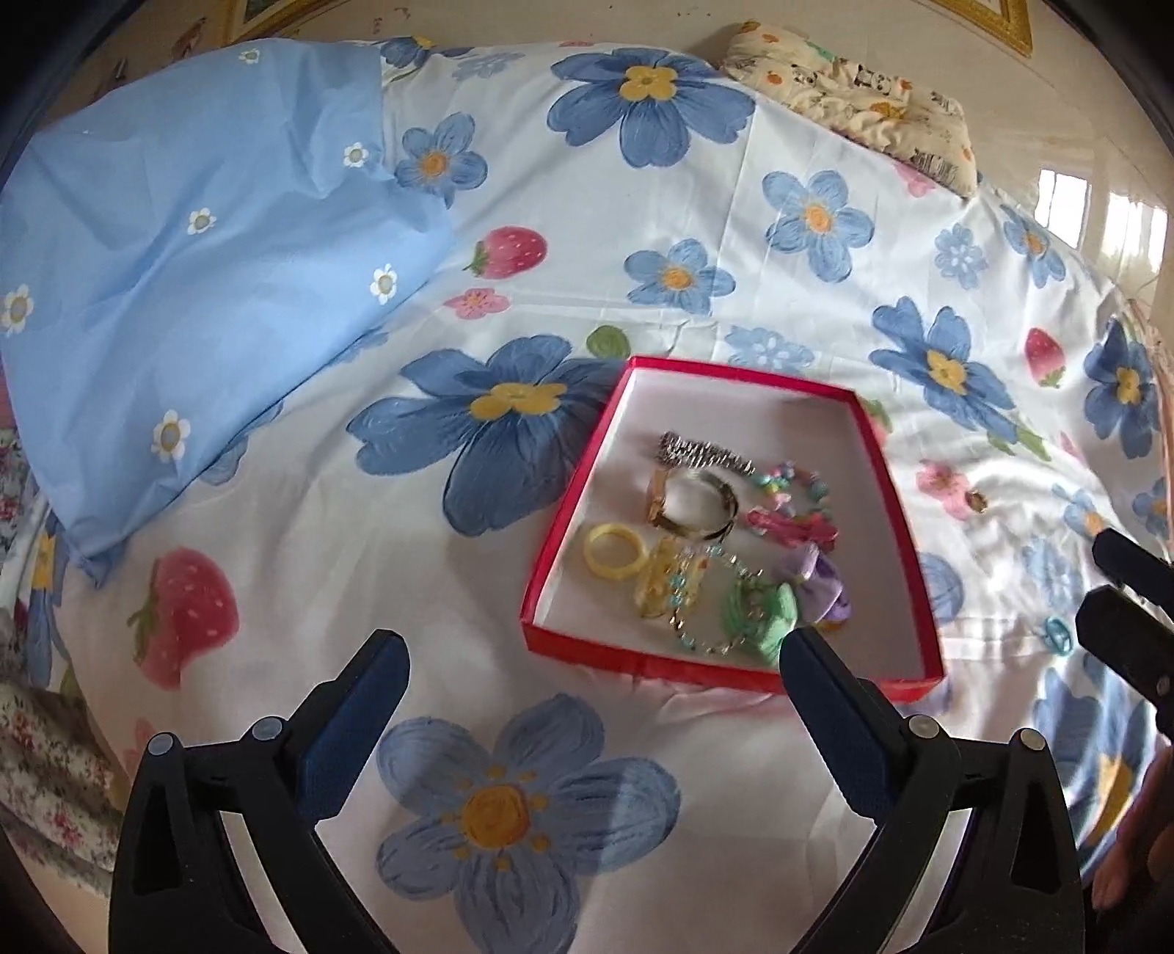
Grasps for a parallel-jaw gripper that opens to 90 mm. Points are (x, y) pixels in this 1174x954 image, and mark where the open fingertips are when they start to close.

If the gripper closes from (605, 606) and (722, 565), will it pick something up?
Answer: Yes

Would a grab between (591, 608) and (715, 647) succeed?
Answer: No

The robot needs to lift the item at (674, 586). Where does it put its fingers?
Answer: [[624, 567], [712, 607]]

